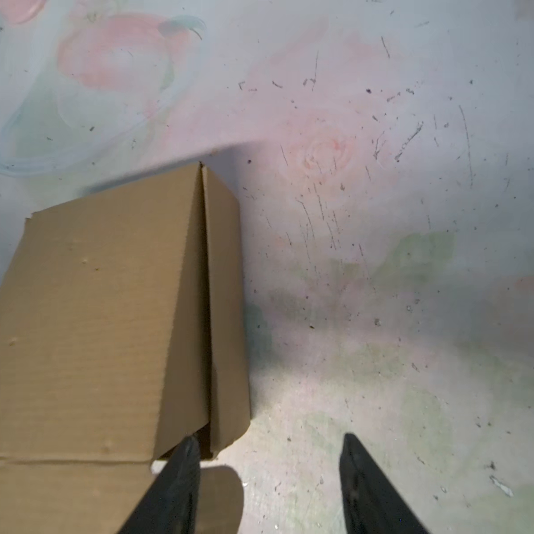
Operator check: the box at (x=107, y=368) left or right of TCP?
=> Easy: left.
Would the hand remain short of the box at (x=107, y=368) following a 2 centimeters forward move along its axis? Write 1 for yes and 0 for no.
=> 1
